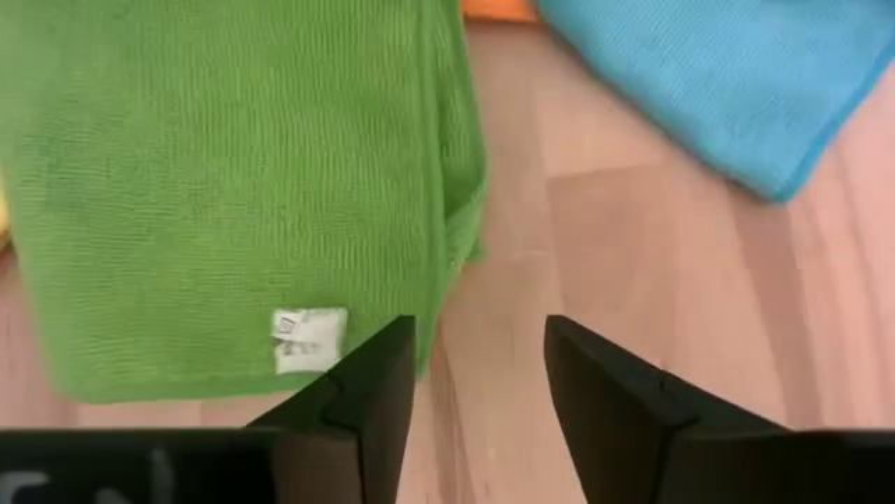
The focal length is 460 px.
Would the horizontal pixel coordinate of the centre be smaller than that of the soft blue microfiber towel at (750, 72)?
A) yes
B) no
A) yes
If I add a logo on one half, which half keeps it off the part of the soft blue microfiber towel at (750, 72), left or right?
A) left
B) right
A) left
